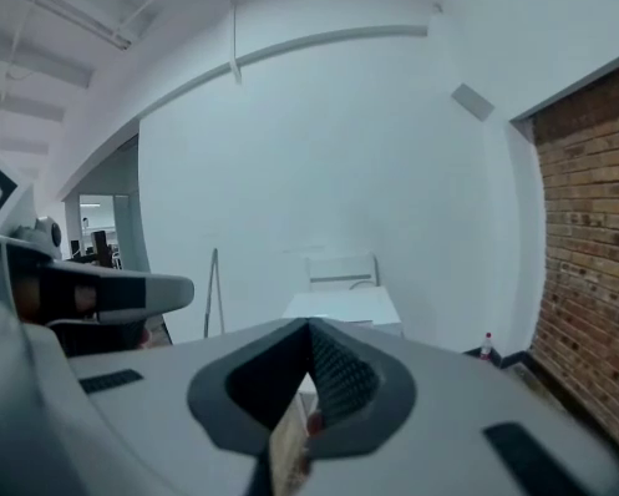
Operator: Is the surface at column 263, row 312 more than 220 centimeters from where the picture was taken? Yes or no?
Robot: No.
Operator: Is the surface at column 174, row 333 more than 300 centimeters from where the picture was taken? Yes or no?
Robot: No.
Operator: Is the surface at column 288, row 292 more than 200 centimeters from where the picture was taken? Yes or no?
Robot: No.
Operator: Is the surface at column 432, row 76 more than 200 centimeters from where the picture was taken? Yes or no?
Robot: No.
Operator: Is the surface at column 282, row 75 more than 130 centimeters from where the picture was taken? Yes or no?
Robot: No.
